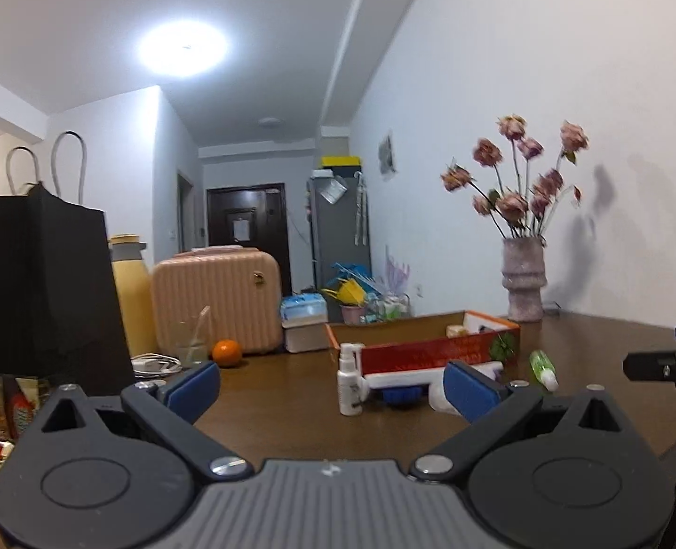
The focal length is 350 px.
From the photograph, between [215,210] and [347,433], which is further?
[215,210]

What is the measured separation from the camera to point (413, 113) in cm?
202.8

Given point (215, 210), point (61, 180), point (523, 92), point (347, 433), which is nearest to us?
point (347, 433)

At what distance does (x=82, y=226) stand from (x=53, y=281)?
14.2 centimetres

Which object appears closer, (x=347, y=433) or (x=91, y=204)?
(x=347, y=433)

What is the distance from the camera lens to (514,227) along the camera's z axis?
0.860m

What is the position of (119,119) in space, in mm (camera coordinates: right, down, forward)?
(-1991, -1423, 2535)

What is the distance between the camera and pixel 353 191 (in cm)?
338.5

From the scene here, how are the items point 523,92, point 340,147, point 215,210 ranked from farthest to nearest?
point 215,210
point 340,147
point 523,92

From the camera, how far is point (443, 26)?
1415mm

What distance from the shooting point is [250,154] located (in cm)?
466.1

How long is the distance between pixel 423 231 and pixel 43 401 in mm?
2076

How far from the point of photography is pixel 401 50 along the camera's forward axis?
2012 millimetres

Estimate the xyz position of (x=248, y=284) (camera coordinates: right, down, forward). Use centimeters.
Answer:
(-19.7, 2.1, 75.4)

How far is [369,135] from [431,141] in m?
1.357

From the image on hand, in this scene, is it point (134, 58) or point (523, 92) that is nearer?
point (523, 92)

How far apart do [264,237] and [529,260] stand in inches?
173.33

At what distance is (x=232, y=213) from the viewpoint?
4.842m

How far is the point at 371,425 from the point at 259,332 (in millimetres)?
422

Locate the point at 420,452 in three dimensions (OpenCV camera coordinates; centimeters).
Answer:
(8.6, 18.4, 32.5)

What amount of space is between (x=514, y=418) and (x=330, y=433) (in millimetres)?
354

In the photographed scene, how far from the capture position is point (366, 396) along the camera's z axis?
0.450 meters

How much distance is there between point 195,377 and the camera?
116 mm
